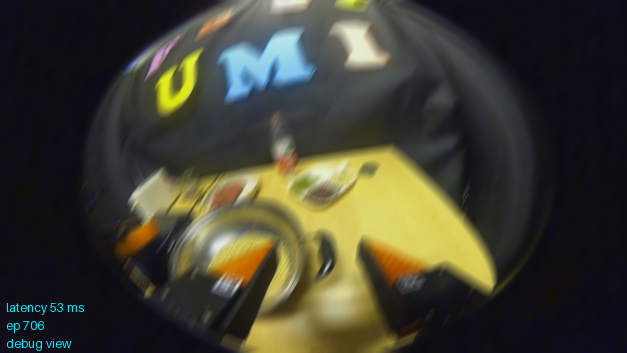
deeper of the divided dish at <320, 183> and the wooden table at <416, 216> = divided dish
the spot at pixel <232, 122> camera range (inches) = 20.4
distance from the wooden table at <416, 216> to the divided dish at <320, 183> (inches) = 10.1
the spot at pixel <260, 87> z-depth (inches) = 17.8
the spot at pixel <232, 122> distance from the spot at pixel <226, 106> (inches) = 3.3
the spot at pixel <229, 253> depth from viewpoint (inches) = 9.8
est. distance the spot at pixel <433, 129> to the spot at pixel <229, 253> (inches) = 30.1
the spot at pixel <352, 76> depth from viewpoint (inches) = 16.7
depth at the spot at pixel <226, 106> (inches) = 18.9
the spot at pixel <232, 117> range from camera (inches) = 20.0
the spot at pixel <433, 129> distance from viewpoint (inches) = 17.4
